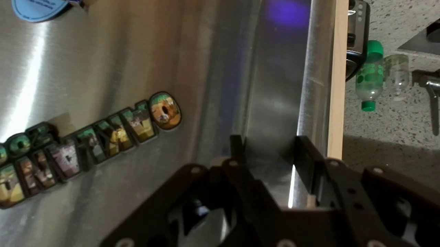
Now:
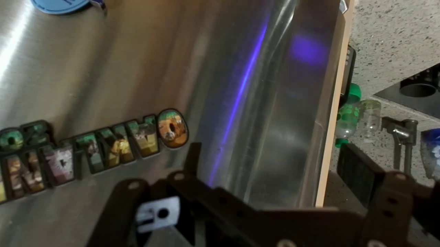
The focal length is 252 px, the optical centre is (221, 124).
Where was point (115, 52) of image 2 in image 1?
[100, 47]
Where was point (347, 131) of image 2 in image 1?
[373, 92]
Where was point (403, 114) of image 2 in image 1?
[436, 64]
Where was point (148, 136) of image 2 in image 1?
[143, 121]
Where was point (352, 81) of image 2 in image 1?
[371, 38]
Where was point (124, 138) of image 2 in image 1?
[121, 127]
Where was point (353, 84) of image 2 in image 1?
[373, 41]
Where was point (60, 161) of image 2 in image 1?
[66, 157]
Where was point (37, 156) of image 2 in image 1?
[44, 155]
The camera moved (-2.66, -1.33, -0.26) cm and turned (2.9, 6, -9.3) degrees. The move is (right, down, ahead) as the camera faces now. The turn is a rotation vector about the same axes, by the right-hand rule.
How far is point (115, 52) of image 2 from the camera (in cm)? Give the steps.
Same point in image 1: (100, 47)
Lens distortion: small
Corrected for the turn = (100, 47) rotated by (-2.9, -6, 9.3) degrees = (82, 36)
Parallax in x = 82 - 115 = -33 px
Pixels from centre = 82 - 221 = -139 px
Depth = (focal length * move right - pixels from centre * move ahead) / parallax = (252 * (-2.66) - (-139) * (-0.26)) / (-33) = (-670.32 - 36.14) / (-33) = -706.46 / (-33) = 21.4 cm
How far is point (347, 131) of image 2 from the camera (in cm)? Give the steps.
Same point in image 1: (373, 92)
Lens distortion: small
Corrected for the turn = (373, 92) rotated by (-2.9, -6, 9.3) degrees = (341, 128)
Parallax in x = 341 - 347 = -6 px, too small to triangulate
Estimated depth ~ 97.6 cm
